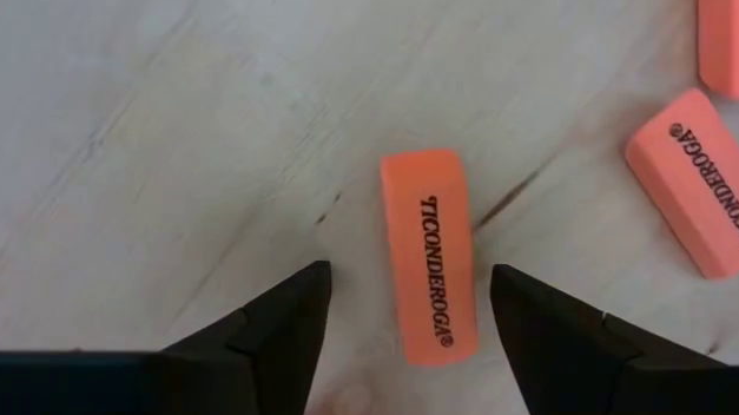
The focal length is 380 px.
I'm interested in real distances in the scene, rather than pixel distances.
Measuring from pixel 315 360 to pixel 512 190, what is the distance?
0.069m

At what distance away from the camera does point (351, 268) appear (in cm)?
10.8

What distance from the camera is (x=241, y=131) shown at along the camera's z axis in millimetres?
100

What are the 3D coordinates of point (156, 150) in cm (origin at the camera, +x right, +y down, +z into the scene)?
(-5.5, -1.5, 9.9)

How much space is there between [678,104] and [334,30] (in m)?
0.093

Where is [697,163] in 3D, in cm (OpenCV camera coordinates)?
(8.8, -1.2, 10.0)

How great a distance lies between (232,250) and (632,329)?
9.3cm

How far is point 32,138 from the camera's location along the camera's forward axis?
0.318ft

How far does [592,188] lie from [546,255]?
0.023 m

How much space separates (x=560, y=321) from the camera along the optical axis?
0.071 metres

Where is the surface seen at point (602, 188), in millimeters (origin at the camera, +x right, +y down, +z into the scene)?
(67, -6, 109)

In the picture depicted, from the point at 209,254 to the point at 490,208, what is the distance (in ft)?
0.261

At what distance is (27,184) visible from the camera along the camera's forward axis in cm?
9.9

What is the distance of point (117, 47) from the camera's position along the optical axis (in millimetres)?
95

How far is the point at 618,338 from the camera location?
0.063m

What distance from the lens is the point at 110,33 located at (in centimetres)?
9.4

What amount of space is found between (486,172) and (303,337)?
65mm

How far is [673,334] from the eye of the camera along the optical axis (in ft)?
0.389
